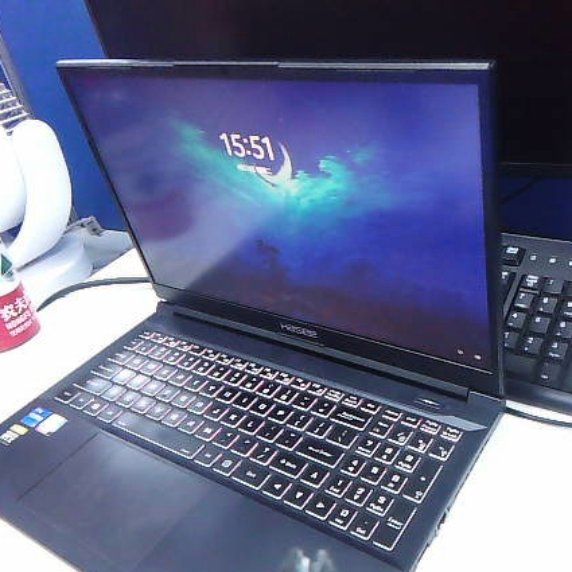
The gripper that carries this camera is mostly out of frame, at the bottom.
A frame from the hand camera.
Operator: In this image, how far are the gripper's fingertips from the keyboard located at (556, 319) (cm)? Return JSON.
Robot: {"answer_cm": 42.4}
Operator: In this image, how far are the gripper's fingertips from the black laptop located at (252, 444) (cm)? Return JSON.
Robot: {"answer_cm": 36.0}
